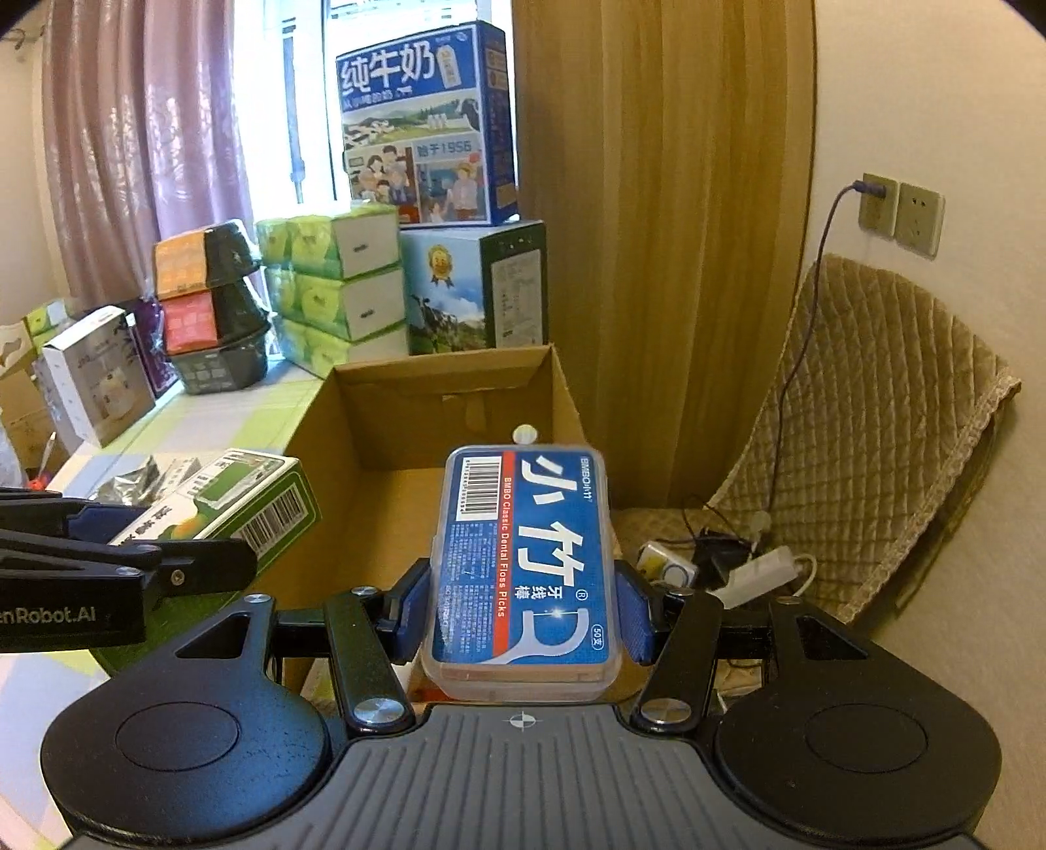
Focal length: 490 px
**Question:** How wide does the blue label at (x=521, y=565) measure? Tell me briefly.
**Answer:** Just about 4.3 cm.

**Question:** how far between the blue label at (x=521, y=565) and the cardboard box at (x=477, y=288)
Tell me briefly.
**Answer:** Just about 49.8 cm.

